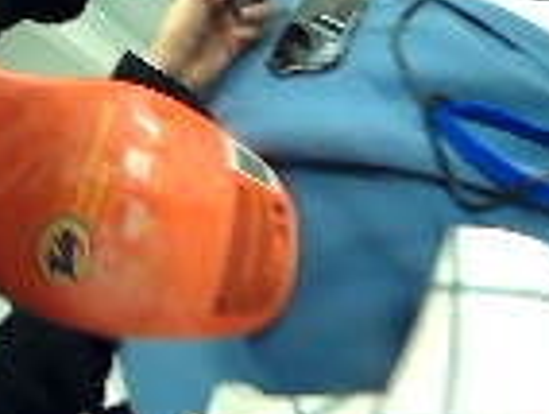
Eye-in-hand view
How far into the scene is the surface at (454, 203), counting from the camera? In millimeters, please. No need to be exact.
approximately 121 mm
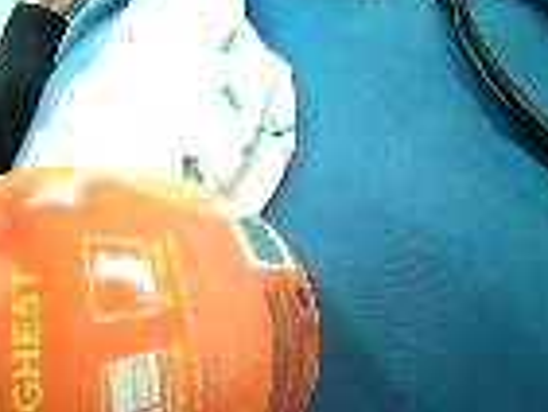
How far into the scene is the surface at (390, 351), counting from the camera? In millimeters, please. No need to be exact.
approximately 108 mm
